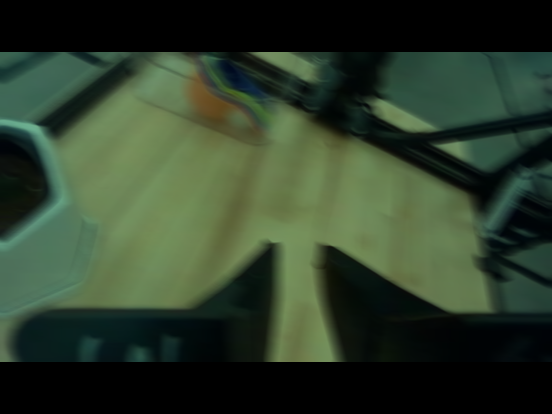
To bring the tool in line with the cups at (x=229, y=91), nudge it left.
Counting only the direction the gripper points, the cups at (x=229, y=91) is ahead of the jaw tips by 36.3 centimetres.
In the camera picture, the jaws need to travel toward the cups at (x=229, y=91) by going up.
